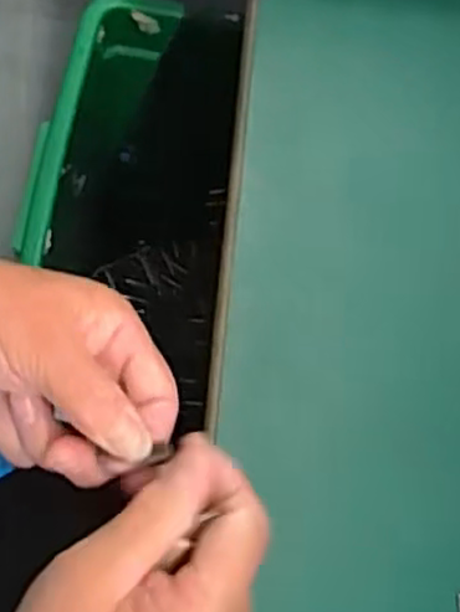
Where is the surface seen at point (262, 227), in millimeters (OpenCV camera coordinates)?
(15, -40, 434)

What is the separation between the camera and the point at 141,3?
1.953 ft

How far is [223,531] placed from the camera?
0.289m

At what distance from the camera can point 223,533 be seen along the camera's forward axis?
0.948 ft

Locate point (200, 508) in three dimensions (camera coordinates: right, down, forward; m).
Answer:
(-0.011, 0.069, 0.294)

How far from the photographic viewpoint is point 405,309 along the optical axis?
1.429 ft

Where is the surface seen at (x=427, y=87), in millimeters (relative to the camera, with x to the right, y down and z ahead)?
(99, -113, 451)

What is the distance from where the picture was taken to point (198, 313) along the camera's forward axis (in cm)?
84.9

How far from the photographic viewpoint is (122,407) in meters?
0.309

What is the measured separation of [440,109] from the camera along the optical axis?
1.480ft

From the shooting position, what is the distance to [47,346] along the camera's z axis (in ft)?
1.007

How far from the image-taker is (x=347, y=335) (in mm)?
431
